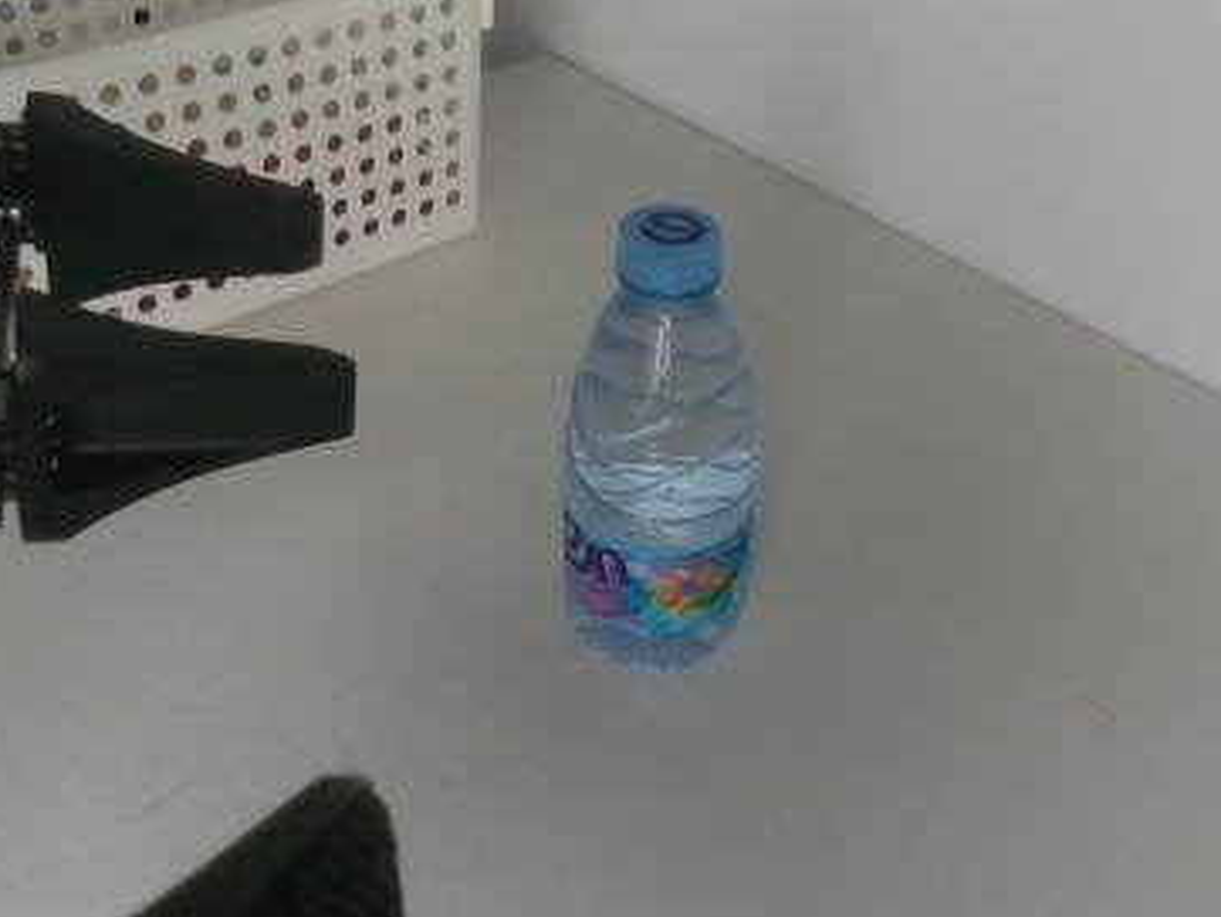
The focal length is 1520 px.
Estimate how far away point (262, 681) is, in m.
0.506
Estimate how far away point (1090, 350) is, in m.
0.711
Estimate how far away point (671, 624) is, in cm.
50.1
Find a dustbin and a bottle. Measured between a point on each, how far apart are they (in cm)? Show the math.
Dustbin: pixel (218, 65), depth: about 58.6 cm
Bottle: pixel (664, 455), depth: about 46.2 cm
Gap in the image plane: about 23.3 cm
Depth gap = 58.6 - 46.2 = 12.4 cm
Straight-line distance = sqrt(gap in the image plane^2 + depth gap^2) = sqrt(23.3^2 + 12.4^2) = 26.4 cm
